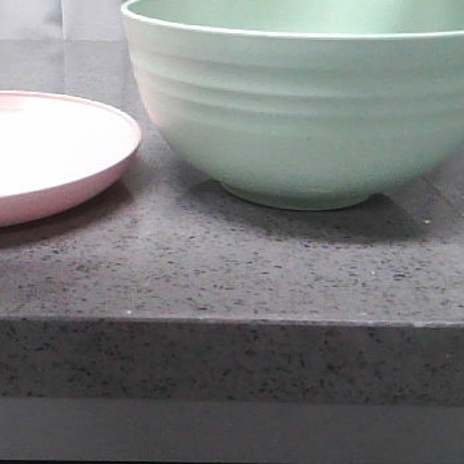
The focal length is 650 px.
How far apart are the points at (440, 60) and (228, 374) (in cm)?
15.0
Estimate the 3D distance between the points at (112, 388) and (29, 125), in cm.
24.3
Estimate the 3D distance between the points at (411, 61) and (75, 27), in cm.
63.1
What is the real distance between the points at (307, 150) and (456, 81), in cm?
6.6
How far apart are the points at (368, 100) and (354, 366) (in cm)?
10.6
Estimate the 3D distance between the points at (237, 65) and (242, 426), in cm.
15.8
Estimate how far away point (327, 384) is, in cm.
26.0
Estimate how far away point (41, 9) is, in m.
0.823
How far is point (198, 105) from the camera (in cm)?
29.2
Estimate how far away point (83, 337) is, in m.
0.255
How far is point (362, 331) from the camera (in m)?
0.250
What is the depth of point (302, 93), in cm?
26.5
